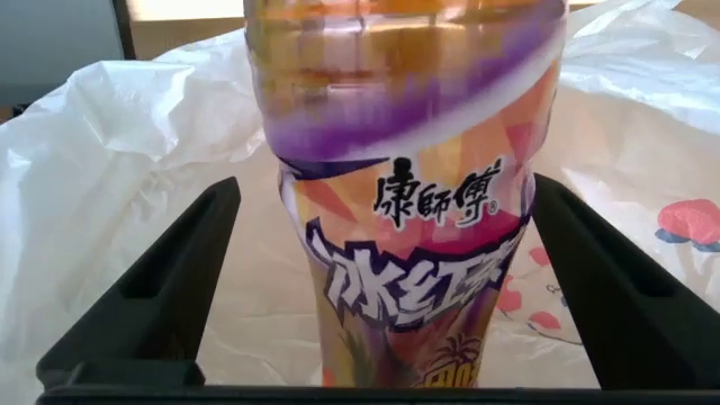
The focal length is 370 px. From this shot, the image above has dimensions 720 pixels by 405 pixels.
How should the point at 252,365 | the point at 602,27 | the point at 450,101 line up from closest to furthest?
1. the point at 450,101
2. the point at 602,27
3. the point at 252,365

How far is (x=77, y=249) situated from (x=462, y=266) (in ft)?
0.368

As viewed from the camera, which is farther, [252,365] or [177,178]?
[252,365]

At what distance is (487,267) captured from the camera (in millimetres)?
83

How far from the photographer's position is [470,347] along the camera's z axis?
0.333ft

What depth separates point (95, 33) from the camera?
29.6 cm

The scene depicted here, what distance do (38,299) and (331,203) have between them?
0.089m

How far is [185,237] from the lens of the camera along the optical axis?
0.090m

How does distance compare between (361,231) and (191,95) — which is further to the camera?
(191,95)

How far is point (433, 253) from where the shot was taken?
7.3 cm

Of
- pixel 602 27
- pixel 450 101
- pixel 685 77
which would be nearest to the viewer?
pixel 450 101

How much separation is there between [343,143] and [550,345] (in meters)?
0.197

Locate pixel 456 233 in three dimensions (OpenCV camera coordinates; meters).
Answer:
(0.019, 0.006, 0.072)

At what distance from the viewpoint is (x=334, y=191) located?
0.231ft

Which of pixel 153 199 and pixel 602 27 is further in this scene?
pixel 602 27

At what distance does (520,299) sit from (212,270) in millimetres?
199

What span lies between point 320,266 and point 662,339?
0.225ft

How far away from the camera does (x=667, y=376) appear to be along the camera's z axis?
0.067 m

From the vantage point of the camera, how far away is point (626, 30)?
164 mm

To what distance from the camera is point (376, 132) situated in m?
0.062

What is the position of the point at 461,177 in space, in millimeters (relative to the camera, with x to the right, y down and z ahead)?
(18, -4, 66)

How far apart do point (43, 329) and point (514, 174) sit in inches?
4.89

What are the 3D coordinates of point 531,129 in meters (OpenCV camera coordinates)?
(0.032, -0.013, 0.069)
